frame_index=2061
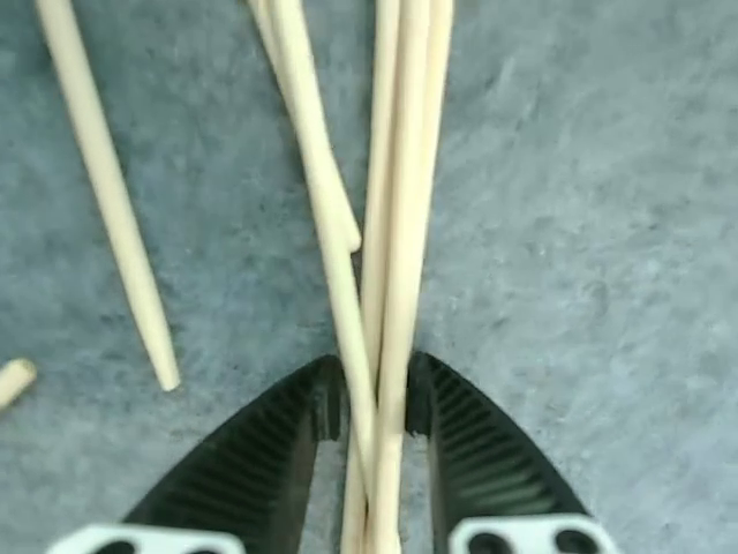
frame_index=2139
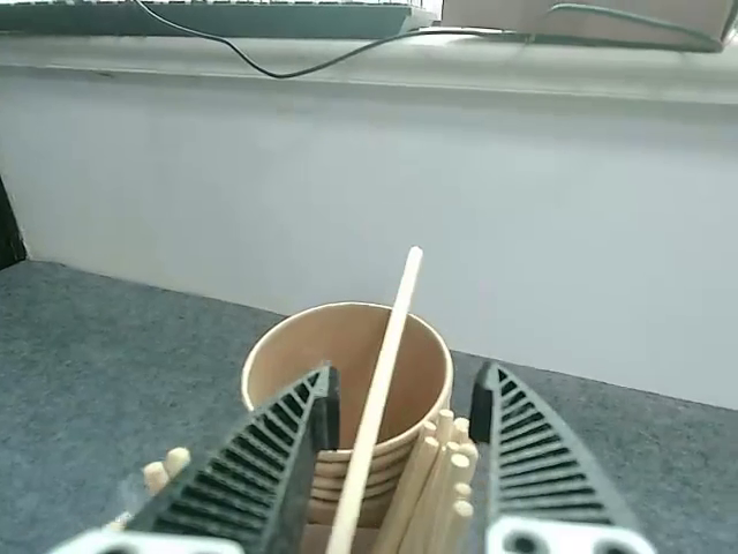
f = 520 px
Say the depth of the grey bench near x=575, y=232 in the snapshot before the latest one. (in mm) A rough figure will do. Close to 122 millimeters.
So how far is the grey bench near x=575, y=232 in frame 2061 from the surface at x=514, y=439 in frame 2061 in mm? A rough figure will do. They're about 53 millimeters apart.
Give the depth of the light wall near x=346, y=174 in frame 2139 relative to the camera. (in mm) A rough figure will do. It's 452 millimeters away.
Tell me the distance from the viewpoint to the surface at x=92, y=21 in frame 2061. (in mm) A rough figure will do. Around 103 millimeters.
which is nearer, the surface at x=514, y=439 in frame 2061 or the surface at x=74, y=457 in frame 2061 The surface at x=514, y=439 in frame 2061 is the nearer one.
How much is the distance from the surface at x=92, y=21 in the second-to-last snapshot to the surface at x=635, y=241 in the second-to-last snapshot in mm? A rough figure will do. Around 127 millimeters.
